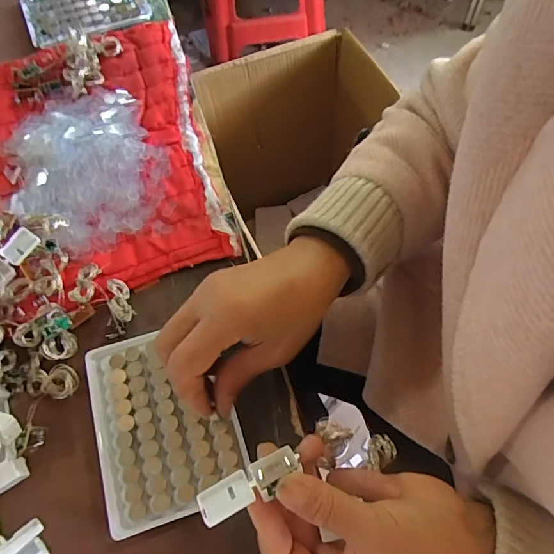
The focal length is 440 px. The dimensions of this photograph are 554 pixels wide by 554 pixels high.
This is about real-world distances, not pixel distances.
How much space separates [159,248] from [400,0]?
1736 mm

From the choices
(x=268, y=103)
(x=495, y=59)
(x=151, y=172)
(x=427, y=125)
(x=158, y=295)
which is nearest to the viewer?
(x=495, y=59)

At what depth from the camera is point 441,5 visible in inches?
65.57

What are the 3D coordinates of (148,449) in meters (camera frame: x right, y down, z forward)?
(-0.086, 0.116, 0.294)

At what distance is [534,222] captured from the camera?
180mm

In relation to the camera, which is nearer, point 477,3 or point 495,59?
point 495,59

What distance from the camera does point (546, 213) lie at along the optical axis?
0.573 ft

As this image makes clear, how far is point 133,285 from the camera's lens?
36.3cm

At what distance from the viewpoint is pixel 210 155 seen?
0.428 metres

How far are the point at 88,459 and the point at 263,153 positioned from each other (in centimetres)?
76.1

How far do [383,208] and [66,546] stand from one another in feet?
1.002

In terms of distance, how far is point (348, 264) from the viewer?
29.6cm

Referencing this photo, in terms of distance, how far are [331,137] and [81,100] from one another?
619 mm

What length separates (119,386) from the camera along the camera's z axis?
31.5 centimetres

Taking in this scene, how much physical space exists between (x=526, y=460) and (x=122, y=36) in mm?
539

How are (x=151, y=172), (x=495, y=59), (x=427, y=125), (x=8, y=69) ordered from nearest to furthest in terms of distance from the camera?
(x=495, y=59)
(x=427, y=125)
(x=151, y=172)
(x=8, y=69)

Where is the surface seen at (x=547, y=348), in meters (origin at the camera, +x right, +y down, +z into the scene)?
(0.121, 0.032, 0.190)

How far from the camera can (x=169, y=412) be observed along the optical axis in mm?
304

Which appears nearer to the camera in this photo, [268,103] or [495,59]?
[495,59]

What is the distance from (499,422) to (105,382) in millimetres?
260

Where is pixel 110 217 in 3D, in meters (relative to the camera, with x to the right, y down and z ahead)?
(-0.142, -0.051, 0.389)

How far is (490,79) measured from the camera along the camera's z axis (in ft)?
0.694

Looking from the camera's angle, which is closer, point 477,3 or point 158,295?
point 158,295
